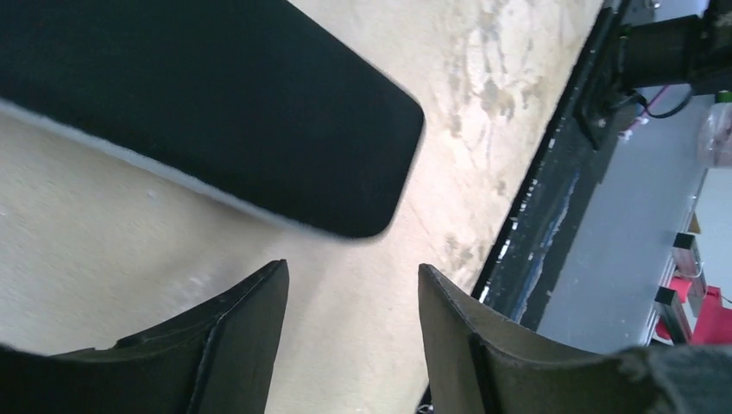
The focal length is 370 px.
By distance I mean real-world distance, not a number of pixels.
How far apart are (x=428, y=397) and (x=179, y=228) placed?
9.15 inches

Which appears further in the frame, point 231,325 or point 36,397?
point 231,325

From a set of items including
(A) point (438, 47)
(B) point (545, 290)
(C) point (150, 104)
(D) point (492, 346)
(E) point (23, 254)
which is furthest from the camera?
(B) point (545, 290)

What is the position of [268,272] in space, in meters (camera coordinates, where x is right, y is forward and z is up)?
(-0.034, 0.124, -0.022)

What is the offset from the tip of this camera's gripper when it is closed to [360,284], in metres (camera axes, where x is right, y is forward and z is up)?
(0.001, 0.081, -0.022)

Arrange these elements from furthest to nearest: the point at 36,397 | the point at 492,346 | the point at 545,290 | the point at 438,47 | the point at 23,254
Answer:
the point at 545,290 → the point at 438,47 → the point at 23,254 → the point at 492,346 → the point at 36,397

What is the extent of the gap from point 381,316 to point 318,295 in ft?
0.182

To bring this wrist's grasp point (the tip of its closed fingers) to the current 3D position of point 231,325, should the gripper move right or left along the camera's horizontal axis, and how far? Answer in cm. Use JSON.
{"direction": "left", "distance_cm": 2.5}

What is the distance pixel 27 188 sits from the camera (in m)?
0.126

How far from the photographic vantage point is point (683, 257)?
27.96 inches

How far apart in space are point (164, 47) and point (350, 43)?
0.110m

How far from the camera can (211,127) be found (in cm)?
11.5

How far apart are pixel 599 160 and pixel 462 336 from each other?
41.9 cm

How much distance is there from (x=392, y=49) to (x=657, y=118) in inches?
18.02

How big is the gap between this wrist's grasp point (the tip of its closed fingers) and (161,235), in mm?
82

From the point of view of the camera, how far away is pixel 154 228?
153 mm

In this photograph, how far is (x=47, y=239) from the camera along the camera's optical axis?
13.2 cm

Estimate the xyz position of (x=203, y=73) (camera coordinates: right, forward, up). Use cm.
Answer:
(-5.1, 11.3, 4.1)

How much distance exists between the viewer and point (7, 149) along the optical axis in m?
0.122

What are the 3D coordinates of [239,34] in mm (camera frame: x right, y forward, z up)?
(-41, 117, 55)

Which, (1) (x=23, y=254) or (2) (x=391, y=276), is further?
(2) (x=391, y=276)

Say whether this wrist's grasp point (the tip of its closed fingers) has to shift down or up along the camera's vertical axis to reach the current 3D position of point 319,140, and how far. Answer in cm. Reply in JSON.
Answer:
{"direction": "up", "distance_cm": 4.9}

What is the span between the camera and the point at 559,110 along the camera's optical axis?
14.08 inches

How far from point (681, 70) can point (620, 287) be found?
12.24 inches

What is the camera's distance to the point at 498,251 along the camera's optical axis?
32.4 cm

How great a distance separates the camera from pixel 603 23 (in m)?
0.379
